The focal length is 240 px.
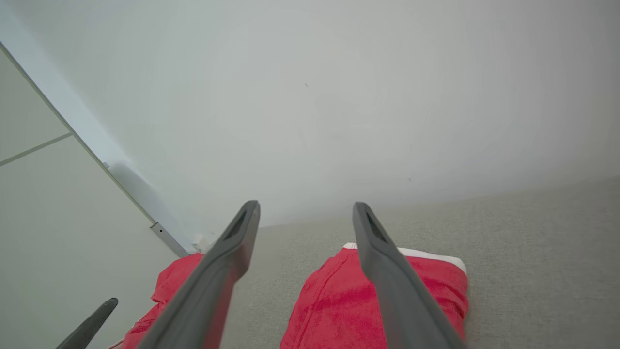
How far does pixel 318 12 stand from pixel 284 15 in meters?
0.083

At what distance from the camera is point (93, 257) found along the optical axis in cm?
89.8

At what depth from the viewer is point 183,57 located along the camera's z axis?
68.9 centimetres

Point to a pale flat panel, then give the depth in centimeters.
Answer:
(48, 217), 78.6 centimeters

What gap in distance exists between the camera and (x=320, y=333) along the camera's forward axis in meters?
0.223

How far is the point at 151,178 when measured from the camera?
1.139 metres

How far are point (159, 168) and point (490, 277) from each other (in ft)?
3.947

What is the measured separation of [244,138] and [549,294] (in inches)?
29.55

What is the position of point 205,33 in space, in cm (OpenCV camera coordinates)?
(-27.4, -37.4, 62.2)

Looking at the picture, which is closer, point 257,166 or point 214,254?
point 214,254

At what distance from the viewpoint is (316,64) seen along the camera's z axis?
563 mm

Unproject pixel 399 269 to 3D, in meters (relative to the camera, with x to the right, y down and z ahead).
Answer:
(0.028, 0.029, 0.072)

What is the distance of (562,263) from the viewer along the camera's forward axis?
21.4cm

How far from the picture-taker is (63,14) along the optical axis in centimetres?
76.0

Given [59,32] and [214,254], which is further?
[59,32]

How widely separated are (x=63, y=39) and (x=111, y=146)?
463 millimetres

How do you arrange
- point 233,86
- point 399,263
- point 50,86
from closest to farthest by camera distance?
point 399,263 < point 233,86 < point 50,86

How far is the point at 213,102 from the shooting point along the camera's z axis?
741 millimetres
